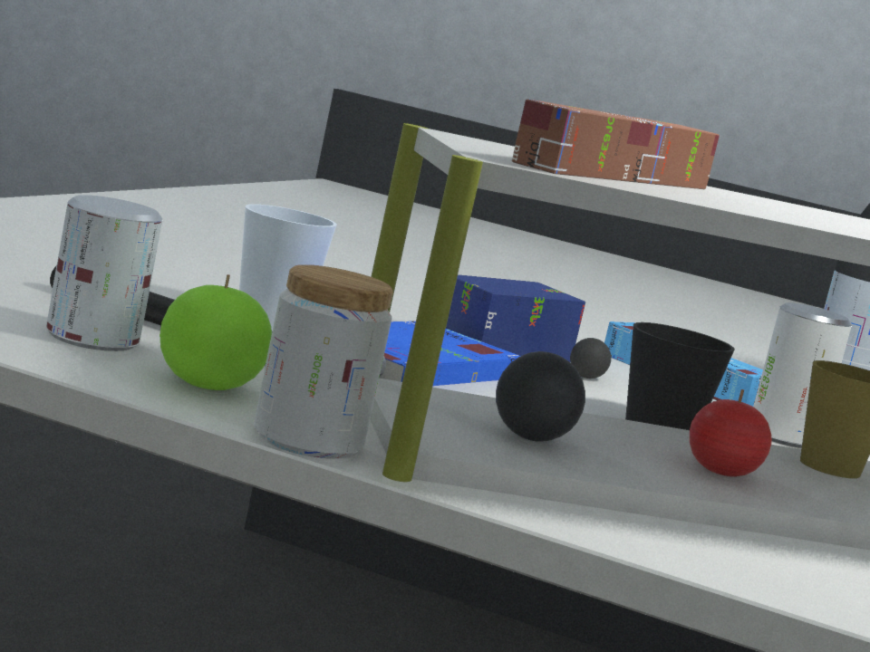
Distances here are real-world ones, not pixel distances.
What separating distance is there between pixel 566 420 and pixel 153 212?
1.205ft

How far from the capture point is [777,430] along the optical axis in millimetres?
1416

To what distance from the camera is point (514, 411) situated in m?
1.137

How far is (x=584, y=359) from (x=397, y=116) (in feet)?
3.976

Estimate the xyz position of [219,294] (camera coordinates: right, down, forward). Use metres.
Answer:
(-0.159, -0.023, 1.152)

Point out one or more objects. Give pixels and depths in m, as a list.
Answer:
- box [613,146]: 1.095 m

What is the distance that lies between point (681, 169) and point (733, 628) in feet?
1.215

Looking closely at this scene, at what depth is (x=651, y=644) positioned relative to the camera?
2.589 m

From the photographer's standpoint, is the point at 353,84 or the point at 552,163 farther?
the point at 353,84

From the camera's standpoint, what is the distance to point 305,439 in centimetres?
105.3

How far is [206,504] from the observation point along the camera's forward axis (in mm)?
2894

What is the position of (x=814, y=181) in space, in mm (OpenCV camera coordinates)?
(882, -336, 3634)

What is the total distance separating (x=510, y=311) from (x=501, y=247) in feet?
2.685

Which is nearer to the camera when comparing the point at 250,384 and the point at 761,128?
the point at 250,384

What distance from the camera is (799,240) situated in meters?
1.073

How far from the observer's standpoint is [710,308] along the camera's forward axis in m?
2.171

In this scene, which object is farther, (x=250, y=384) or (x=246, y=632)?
(x=246, y=632)

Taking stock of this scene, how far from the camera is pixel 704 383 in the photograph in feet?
4.363
